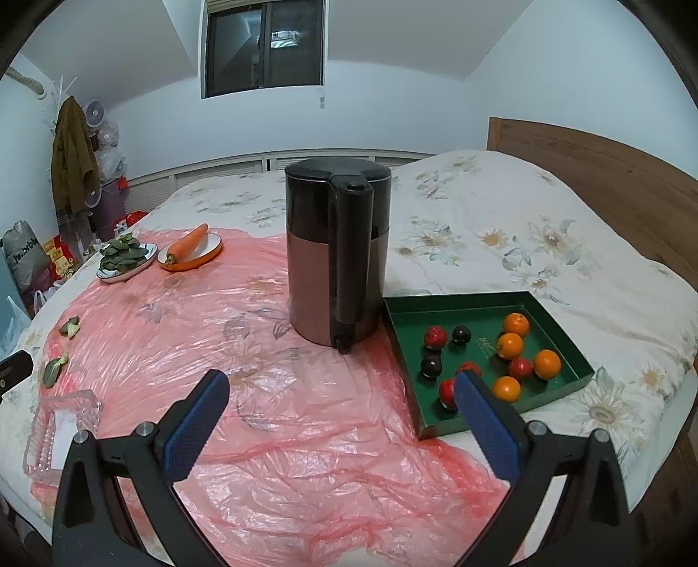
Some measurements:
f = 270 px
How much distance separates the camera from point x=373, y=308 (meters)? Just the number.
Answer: 0.373
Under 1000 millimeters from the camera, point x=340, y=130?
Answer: no
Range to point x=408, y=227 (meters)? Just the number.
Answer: 0.709
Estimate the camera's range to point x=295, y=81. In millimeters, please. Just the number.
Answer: 1504
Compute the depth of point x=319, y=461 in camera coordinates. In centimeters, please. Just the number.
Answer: 20.9
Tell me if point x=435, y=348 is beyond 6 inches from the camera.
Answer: yes
